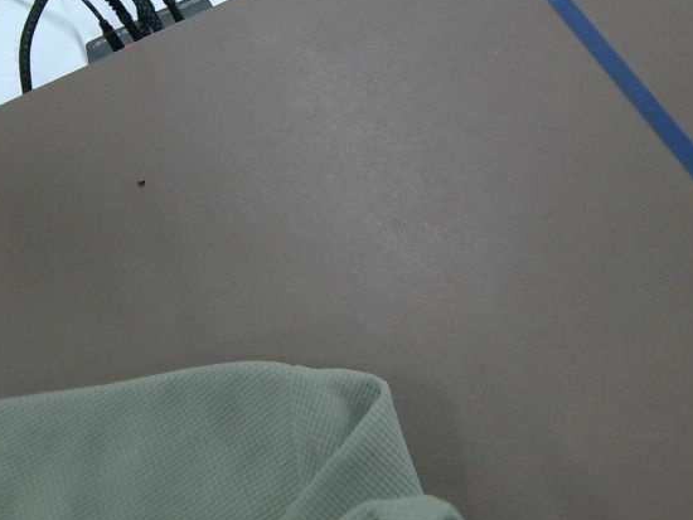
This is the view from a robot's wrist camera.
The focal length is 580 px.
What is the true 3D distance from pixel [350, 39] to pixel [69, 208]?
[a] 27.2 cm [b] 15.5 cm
[b]
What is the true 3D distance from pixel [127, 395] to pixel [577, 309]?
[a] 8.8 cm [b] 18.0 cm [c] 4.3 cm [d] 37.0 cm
[b]
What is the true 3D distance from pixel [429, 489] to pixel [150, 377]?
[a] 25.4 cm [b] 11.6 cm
[b]
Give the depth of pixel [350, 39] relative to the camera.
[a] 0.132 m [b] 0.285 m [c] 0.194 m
[b]
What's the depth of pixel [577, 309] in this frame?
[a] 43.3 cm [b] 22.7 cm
[b]
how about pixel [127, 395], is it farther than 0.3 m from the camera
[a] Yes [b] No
[b]
